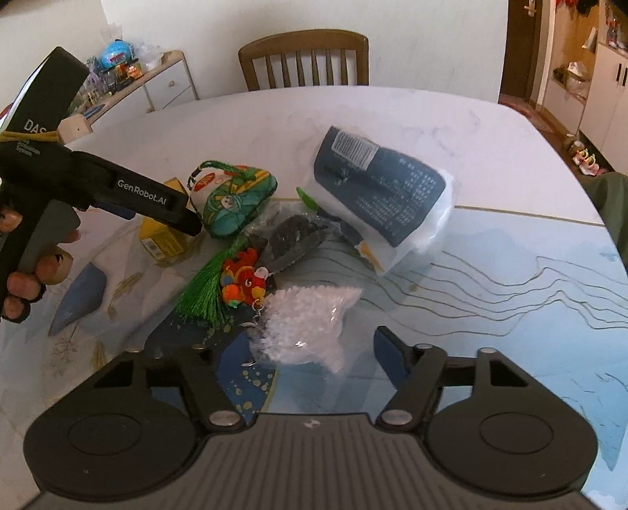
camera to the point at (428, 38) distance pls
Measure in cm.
76.9cm

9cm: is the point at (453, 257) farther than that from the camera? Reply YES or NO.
YES

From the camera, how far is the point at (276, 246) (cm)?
19.1cm

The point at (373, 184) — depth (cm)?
18.9cm

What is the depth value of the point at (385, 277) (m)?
0.197m

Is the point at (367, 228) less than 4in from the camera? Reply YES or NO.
NO

